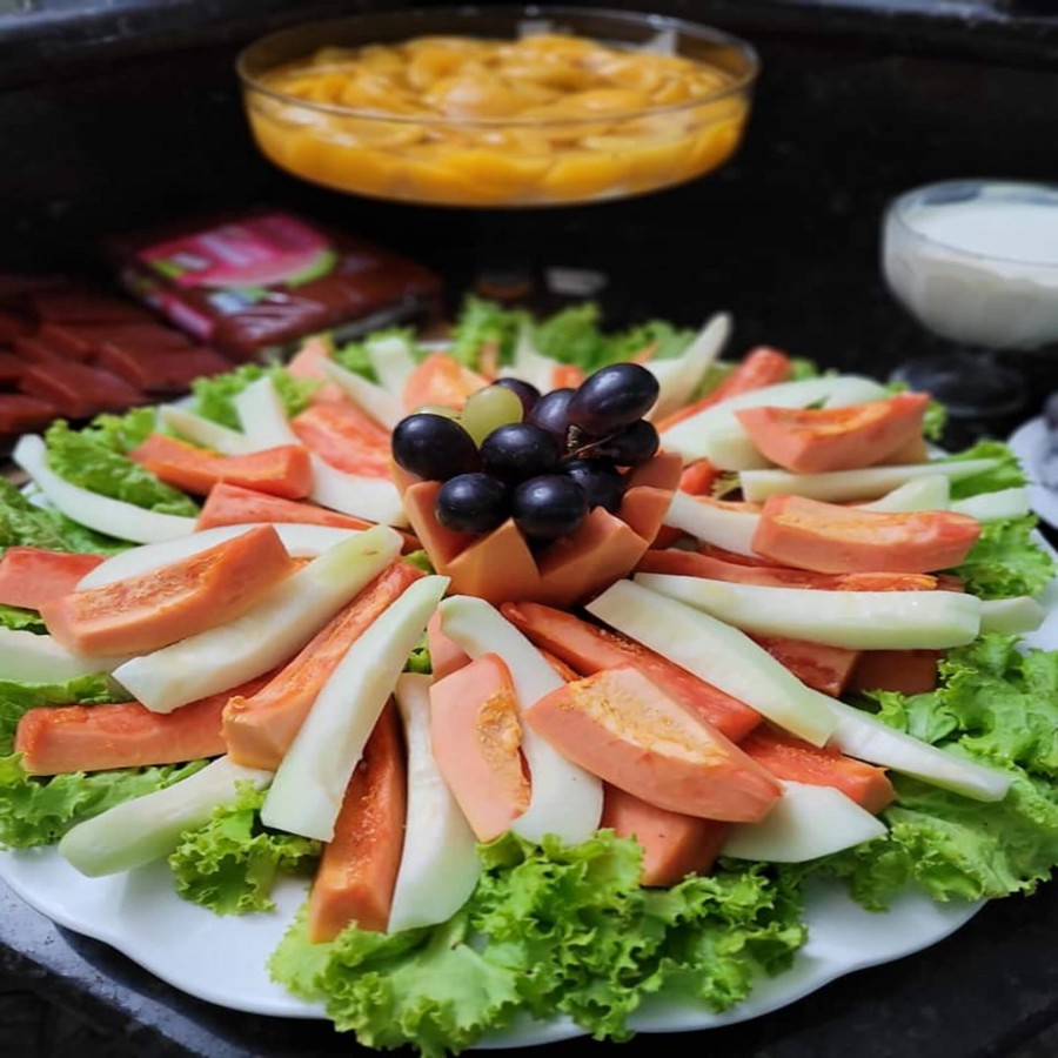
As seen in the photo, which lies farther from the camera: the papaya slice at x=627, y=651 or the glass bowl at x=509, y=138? glass bowl
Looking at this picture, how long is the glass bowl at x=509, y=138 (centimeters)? 22.1
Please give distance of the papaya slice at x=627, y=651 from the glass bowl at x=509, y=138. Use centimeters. 28.5
